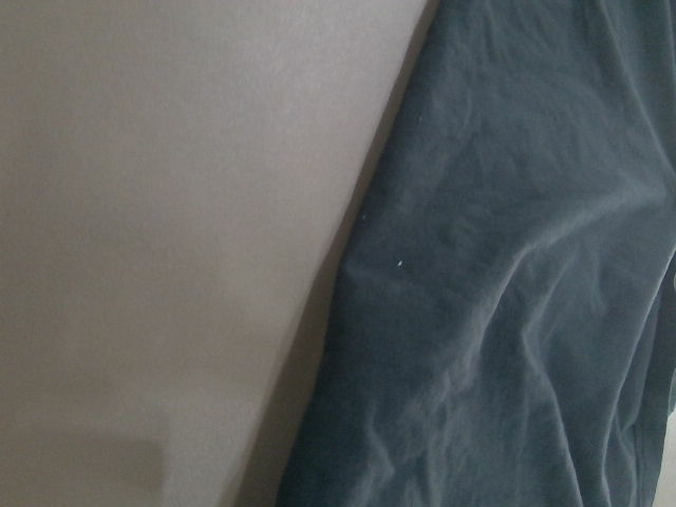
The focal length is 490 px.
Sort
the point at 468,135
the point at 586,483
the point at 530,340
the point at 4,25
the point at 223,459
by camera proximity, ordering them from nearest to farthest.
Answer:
1. the point at 4,25
2. the point at 223,459
3. the point at 468,135
4. the point at 530,340
5. the point at 586,483

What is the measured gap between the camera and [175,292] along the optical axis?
0.509 ft

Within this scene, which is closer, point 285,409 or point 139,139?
point 139,139

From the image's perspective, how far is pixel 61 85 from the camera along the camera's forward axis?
0.135 metres

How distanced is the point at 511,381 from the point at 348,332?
108 millimetres

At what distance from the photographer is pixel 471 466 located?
230mm

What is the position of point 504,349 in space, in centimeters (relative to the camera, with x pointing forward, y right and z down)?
(24.4, 8.2, 4.6)

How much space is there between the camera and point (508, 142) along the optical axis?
0.256 meters

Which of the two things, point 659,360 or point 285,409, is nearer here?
point 285,409

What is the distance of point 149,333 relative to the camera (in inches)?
5.97

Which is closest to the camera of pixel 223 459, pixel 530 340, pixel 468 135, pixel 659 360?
pixel 223 459

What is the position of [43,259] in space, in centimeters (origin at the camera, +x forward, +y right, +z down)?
(13.5, -8.1, 0.1)

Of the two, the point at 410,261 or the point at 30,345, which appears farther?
the point at 410,261

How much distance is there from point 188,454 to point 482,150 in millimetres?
186

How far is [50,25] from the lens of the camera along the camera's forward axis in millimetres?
133

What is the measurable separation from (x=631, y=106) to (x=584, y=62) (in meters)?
0.071

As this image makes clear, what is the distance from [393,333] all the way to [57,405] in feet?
0.377

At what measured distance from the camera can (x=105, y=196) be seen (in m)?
0.142

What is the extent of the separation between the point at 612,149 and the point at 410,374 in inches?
9.72

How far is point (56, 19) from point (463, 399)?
0.207m

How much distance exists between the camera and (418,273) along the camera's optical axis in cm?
20.8

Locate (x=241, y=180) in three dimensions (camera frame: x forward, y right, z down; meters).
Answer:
(0.166, -0.033, -0.026)

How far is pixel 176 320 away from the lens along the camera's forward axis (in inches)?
6.14
